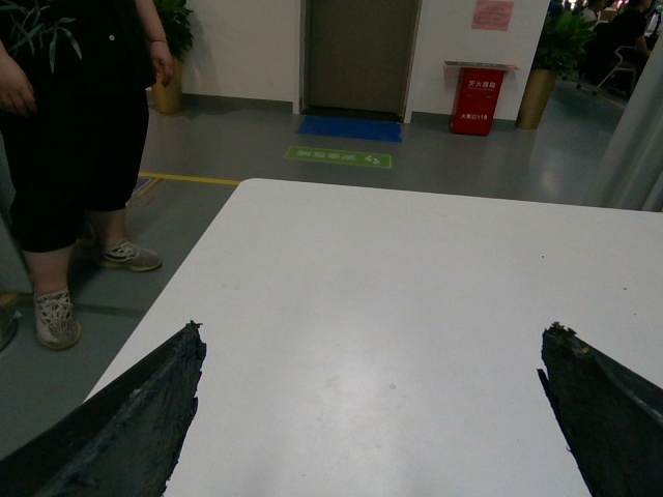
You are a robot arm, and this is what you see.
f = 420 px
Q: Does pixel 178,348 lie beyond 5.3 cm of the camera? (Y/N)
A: Y
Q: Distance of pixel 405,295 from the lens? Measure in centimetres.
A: 47.2
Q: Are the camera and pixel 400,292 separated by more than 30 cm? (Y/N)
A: Y
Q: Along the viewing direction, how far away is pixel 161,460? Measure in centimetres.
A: 8.0
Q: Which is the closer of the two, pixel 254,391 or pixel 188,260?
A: pixel 254,391
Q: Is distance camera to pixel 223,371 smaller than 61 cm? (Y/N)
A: Y
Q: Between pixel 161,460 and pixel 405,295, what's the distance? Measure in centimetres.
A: 40.9
